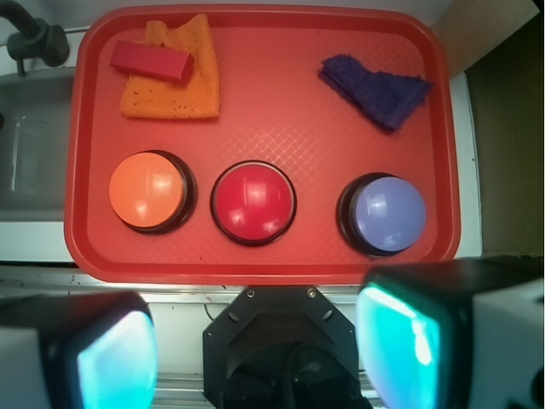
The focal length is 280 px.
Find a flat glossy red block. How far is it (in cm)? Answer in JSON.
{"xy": [152, 62], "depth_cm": 27.6}
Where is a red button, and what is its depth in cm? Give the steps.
Pixel: (252, 201)
Edges: (223, 173), (283, 233)
Span in the image = √((283 - 223)² + (233 - 173)²) = 85 px
True span ≈ 8.0 cm
Distance = focal length · true span / span in the image = 280 · 8.0 / 85 = 26.4 cm
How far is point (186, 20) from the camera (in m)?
0.293
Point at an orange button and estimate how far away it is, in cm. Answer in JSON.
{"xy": [148, 191], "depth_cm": 25.4}
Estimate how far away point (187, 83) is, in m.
0.285
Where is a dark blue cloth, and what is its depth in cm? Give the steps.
Pixel: (379, 92)
Edges: (324, 60), (414, 110)
Span in the image = √((414 - 324)² + (110 - 60)²) = 103 px
True span ≈ 10.4 cm
Distance = focal length · true span / span in the image = 280 · 10.4 / 103 = 28.3 cm
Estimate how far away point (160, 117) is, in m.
0.285
